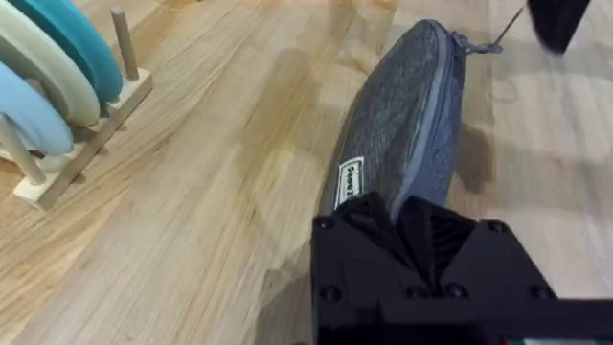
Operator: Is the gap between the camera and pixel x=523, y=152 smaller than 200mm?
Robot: No
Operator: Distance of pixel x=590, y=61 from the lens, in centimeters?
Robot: Approximately 51.2cm
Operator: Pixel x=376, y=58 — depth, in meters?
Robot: Approximately 0.387m
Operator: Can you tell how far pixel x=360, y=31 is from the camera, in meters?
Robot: Approximately 0.410m
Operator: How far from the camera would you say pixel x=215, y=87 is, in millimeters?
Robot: Approximately 305mm
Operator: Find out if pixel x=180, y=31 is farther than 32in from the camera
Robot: No
